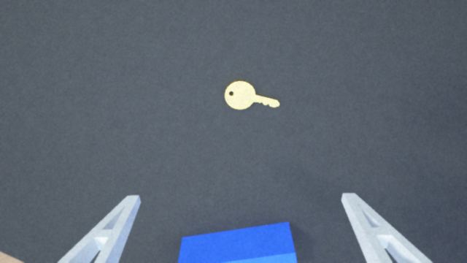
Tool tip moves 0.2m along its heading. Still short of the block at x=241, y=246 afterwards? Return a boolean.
false
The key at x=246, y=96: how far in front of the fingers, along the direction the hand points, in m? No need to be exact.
0.10m.
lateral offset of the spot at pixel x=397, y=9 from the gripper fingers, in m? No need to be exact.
Roughly 0.10m to the right for the spot at pixel x=397, y=9.
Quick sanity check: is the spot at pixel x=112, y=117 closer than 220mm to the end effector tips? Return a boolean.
true
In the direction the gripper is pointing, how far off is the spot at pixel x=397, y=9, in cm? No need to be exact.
11cm or so.
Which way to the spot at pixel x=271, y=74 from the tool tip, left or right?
right
